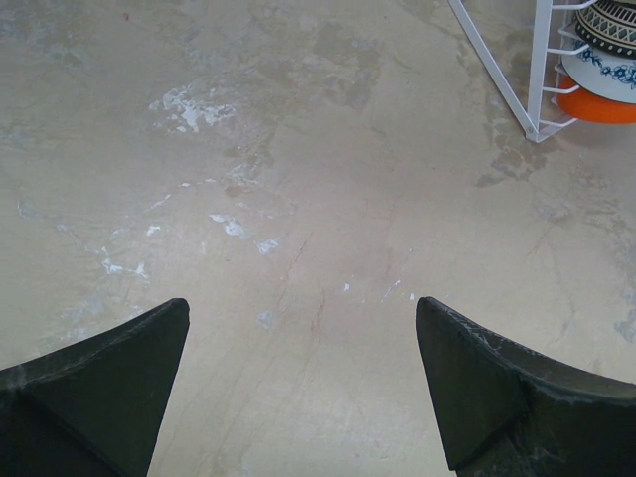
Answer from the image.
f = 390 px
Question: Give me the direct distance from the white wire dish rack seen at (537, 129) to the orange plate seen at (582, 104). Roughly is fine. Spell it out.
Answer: Two inches

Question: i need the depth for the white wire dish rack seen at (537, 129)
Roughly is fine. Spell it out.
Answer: Sixteen inches

